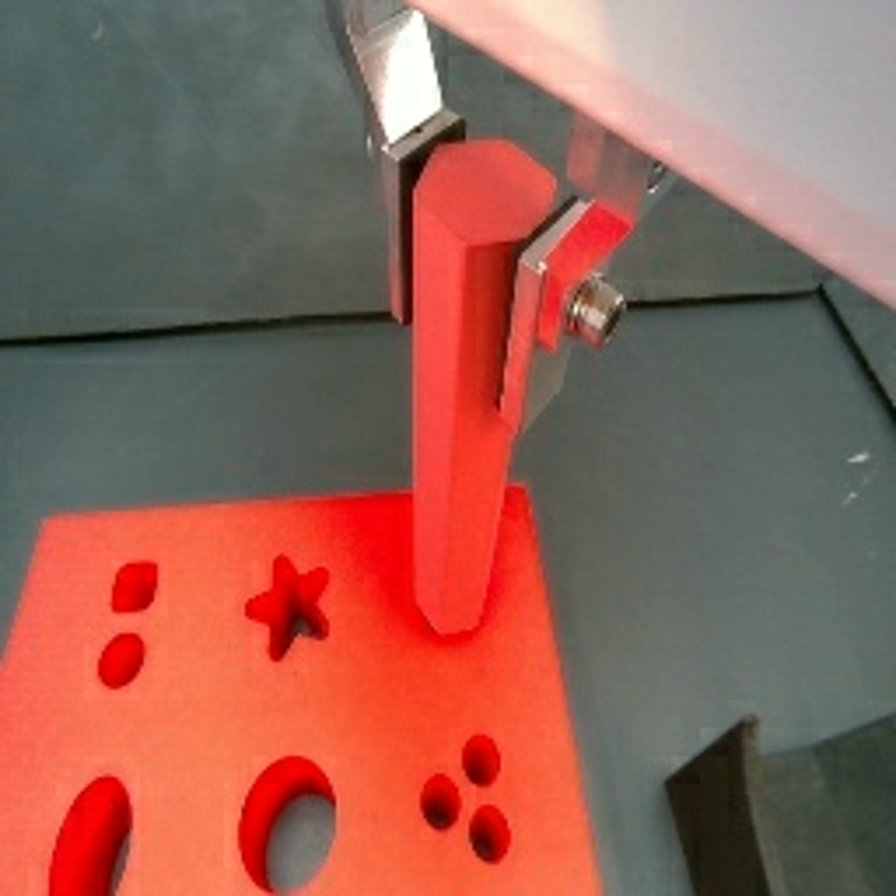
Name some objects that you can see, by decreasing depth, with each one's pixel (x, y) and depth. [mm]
1. dark gray block: [810, 820], 256 mm
2. red board with holes: [173, 680], 225 mm

